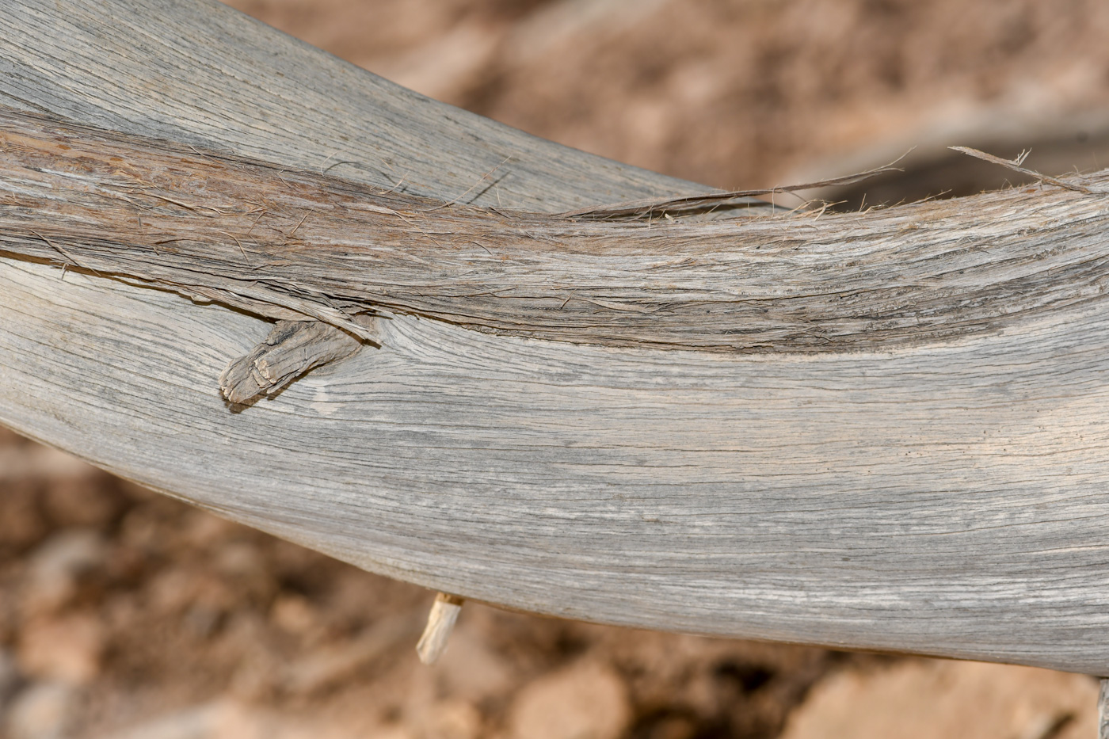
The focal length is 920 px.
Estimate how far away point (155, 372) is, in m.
0.162
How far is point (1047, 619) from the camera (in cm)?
15.9
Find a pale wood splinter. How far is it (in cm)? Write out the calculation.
Location: (286, 357)
Opposite edges: (219, 389), (373, 318)
Span in the image = √((373 - 219)² + (389 - 318)²) = 170 px
Actual span ≈ 2.8 cm
Distance from the camera = focal length × actual span / span in the image = 920 × 2.8 / 170 = 15.2 cm
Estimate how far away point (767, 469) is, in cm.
16.0
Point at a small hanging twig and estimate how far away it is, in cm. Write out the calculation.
Location: (438, 627)
Opposite edges: (424, 664), (451, 595)
Span in the image = √((451 - 424)² + (664 - 595)²) = 74 px
Actual span ≈ 1.5 cm
Distance from the camera = focal length × actual span / span in the image = 920 × 1.5 / 74 = 18.6 cm
